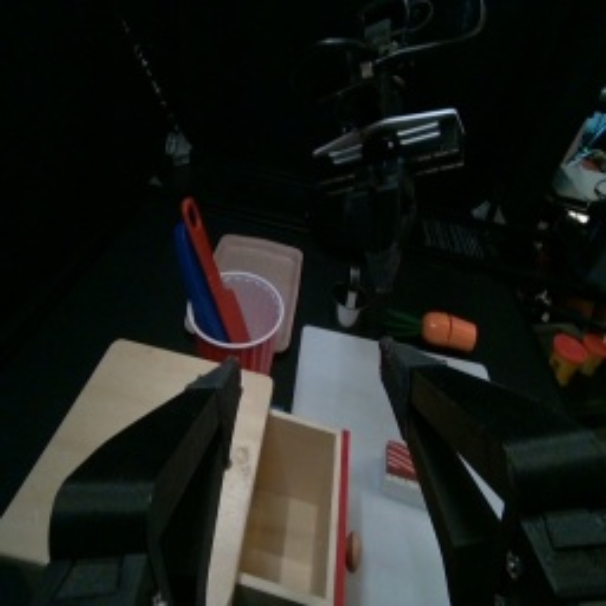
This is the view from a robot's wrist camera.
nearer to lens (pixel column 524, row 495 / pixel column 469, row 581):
pixel column 524, row 495
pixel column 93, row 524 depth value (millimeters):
69
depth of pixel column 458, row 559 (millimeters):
99
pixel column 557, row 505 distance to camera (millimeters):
72
